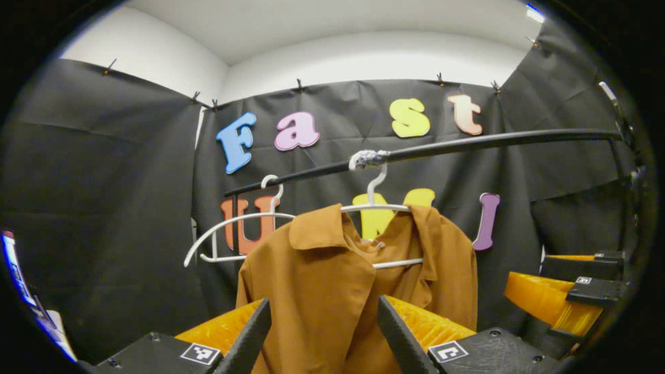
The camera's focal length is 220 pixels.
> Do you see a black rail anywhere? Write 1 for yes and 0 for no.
1
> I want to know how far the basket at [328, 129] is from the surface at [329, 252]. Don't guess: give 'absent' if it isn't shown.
absent
